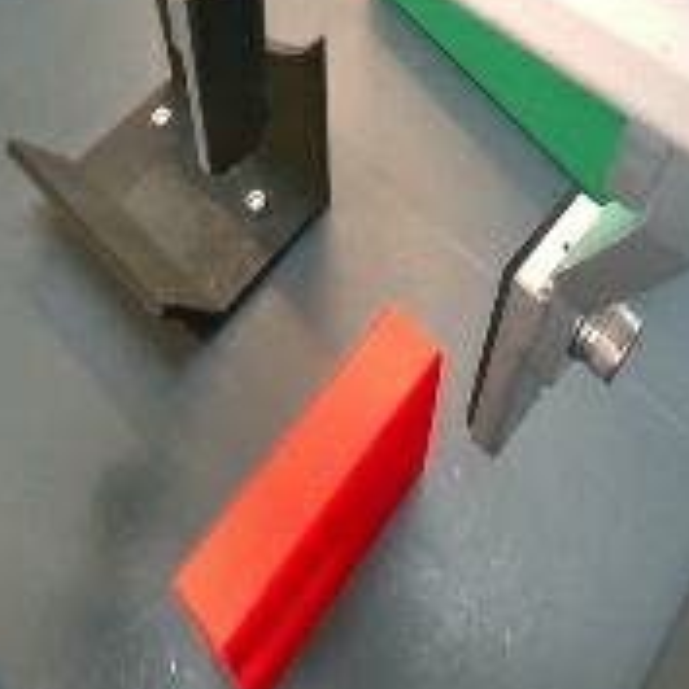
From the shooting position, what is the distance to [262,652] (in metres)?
0.190

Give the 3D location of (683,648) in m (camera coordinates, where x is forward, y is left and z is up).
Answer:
(0.210, -0.118, -0.079)

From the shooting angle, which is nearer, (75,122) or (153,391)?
(153,391)

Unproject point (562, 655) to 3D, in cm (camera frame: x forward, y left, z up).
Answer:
(22.1, -8.0, -8.6)

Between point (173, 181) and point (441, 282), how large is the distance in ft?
0.477

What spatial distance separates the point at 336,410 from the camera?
194 mm

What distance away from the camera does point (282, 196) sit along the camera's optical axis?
314mm

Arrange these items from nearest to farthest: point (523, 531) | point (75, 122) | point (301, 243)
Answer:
point (523, 531), point (301, 243), point (75, 122)

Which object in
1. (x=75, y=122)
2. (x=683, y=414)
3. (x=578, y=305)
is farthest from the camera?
(x=75, y=122)

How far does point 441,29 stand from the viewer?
0.366 metres

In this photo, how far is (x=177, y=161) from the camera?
12.82 inches

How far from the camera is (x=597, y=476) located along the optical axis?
0.252 metres

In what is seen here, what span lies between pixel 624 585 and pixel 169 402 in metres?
0.196

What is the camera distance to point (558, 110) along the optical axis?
0.316 m

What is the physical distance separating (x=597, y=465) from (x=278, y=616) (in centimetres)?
14.5

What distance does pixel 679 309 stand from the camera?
288 millimetres

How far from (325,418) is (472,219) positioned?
0.155 meters

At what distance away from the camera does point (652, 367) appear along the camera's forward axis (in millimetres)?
275

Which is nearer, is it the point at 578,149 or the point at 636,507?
the point at 636,507

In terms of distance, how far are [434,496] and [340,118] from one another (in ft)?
0.587

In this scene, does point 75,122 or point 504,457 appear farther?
point 75,122

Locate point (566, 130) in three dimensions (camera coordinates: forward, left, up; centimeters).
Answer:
(31.6, -11.3, 8.2)

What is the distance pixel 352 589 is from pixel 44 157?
21.7 centimetres
